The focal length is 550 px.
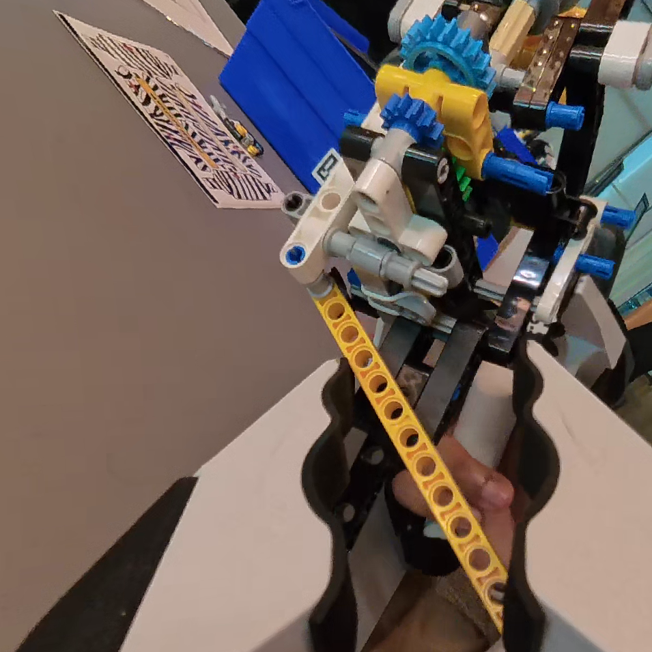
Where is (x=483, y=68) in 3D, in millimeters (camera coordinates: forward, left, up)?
(120, -35, 52)

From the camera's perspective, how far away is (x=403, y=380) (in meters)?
0.142

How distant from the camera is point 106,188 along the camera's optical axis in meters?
0.312

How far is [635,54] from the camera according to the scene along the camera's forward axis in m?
0.123

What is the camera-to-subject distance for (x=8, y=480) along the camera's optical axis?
0.566 feet

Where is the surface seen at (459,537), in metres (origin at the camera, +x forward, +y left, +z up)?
(0.109, -0.030, -0.046)

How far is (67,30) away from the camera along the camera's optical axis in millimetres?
401

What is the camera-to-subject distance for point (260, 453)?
100 millimetres

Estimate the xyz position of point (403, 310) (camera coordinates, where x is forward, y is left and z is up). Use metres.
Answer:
(0.140, -0.022, 0.003)

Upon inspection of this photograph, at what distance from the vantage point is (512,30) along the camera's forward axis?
13.5 centimetres

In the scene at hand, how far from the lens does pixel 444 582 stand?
0.908ft

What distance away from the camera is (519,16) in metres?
0.136
